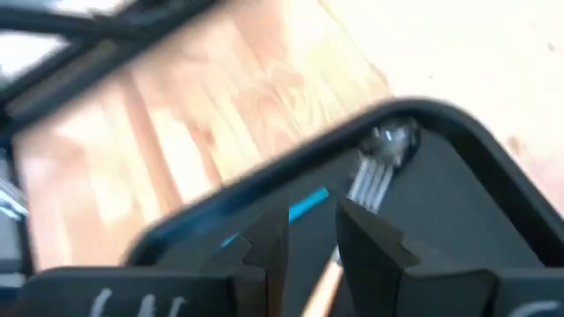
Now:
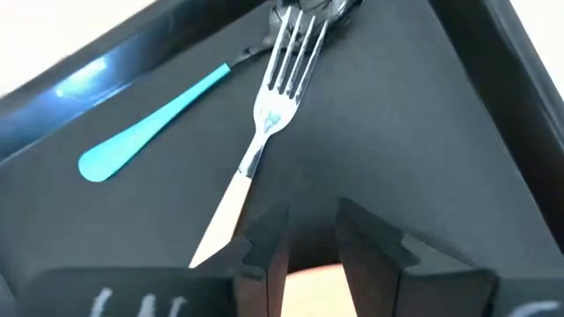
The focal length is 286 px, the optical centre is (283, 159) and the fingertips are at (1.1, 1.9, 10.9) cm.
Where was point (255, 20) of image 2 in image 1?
[345, 163]
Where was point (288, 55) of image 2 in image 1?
[366, 185]
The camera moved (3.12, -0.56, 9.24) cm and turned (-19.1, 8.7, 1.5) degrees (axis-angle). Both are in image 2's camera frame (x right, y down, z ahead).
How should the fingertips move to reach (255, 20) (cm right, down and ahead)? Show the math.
Same point in image 1: (345, 163)
Lens distortion: small
Corrected for the turn = (345, 163) rotated by (19.1, -8.7, -1.5) degrees = (301, 64)
Disparity in x = 301 - 255 = 46 px
Pixels from centre = 301 - 283 = 18 px
Depth = (focal length * move right - pixels from centre * move ahead) / disparity = (286 * 3.12 - 18 * 9.24) / 46 = (892.32 - 166.32) / 46 = 726 / 46 = 15.8 cm
Right of the camera = (x - centre x) * depth / focal length = (255 - 283) * 15.8 / 286 = -1.5 cm
Down from the camera = (y - centre y) * depth / focal length = (20 - 159) * 15.8 / 286 = -7.7 cm
Offset = (right, down, depth) - fingertips = (-1.5, -7.7, 15.8) - (1.1, 1.9, 10.9) = (-2.6, -9.6, 4.9) cm
Would closing now pinch that exact spot? no
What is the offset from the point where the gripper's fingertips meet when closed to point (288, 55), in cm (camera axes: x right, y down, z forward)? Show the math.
Same point in image 1: (366, 185)
Lens distortion: small
Corrected for the turn = (366, 185) rotated by (19.1, -8.7, -1.5) degrees = (321, 87)
Disparity in x = 321 - 288 = 33 px
Pixels from centre = 321 - 283 = 38 px
Depth = (focal length * move right - pixels from centre * move ahead) / disparity = (286 * 3.12 - 38 * 9.24) / 33 = (892.32 - 351.12) / 33 = 541.2 / 33 = 16.4 cm
Right of the camera = (x - centre x) * depth / focal length = (288 - 283) * 16.4 / 286 = 0.3 cm
Down from the camera = (y - centre y) * depth / focal length = (55 - 159) * 16.4 / 286 = -6.0 cm
Offset = (right, down, depth) - fingertips = (0.3, -6.0, 16.4) - (1.1, 1.9, 10.9) = (-0.8, -7.9, 5.5) cm
Would closing now pinch that exact spot? no
